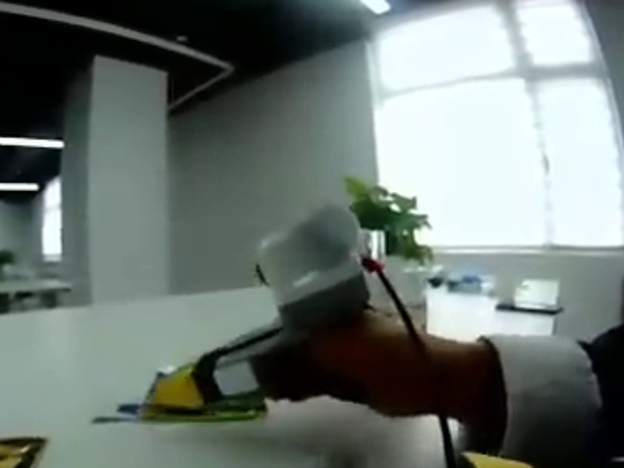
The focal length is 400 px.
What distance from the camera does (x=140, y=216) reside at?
9.627ft

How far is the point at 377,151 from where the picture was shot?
2.853 metres

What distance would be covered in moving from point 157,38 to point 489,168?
8.518 feet

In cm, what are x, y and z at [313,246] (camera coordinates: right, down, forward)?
(0.1, 0.8, 26.6)

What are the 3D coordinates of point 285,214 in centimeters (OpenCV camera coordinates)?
(-21.3, -16.1, 327.9)

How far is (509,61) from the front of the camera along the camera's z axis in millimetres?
2325

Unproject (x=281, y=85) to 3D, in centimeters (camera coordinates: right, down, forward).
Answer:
(-22.2, -129.9, 334.7)

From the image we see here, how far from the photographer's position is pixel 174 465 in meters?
0.230

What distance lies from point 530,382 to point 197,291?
3.844m

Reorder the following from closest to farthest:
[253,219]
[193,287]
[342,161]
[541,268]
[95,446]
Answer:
[95,446] < [541,268] < [342,161] < [253,219] < [193,287]

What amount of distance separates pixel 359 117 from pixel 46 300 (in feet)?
9.476

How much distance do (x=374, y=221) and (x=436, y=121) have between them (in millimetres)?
1768

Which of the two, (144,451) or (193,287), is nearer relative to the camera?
(144,451)

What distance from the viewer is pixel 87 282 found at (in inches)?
101.34

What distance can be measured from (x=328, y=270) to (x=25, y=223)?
18.166 feet

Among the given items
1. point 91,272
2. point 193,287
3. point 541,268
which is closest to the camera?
point 541,268

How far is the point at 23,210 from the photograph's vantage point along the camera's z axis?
14.158ft

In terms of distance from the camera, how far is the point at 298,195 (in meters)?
3.217

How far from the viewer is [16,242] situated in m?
4.180

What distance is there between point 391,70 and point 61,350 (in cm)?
290.3

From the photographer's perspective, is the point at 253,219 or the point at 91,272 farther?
the point at 253,219

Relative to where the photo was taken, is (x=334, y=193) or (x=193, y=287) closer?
(x=334, y=193)

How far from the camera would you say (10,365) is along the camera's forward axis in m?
0.413
